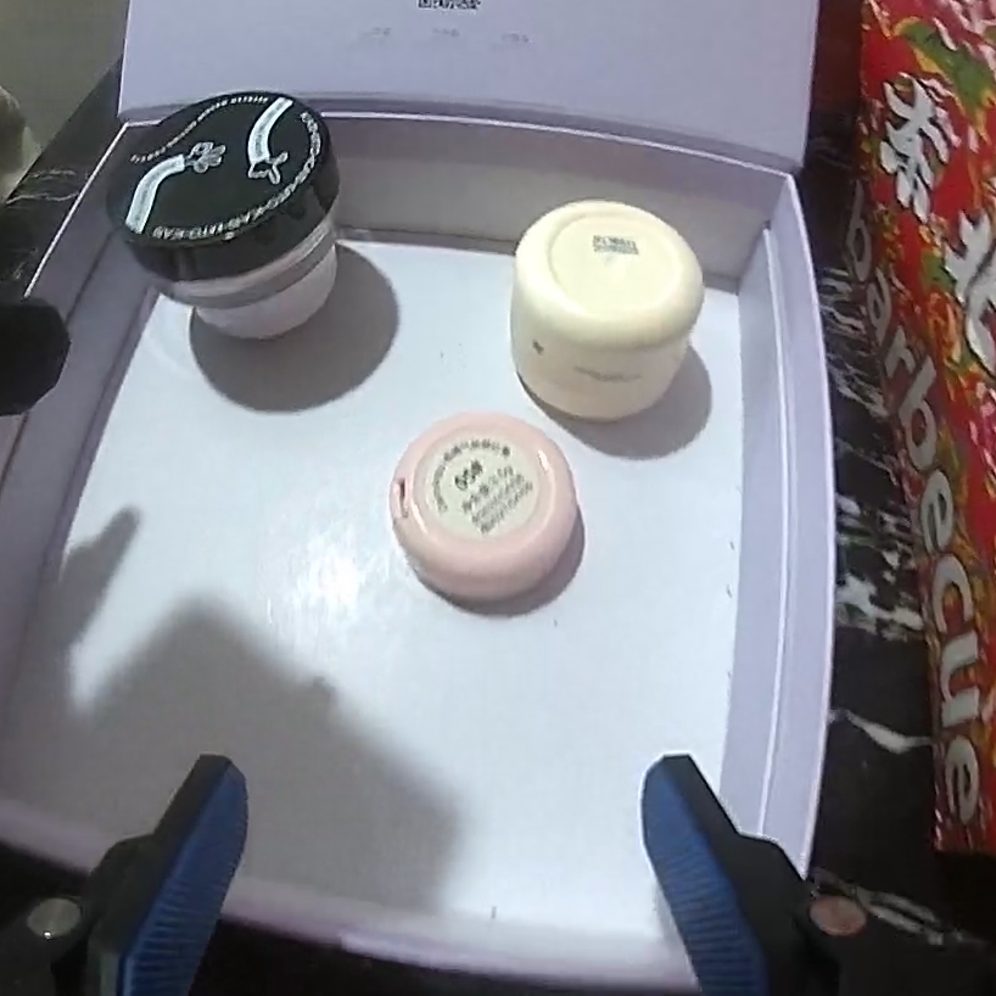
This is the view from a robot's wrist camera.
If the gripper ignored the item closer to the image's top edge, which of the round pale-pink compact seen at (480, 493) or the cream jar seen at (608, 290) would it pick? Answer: the round pale-pink compact
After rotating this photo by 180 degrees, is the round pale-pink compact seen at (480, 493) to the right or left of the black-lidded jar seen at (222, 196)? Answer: left
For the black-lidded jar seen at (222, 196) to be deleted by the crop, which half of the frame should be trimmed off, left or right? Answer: left
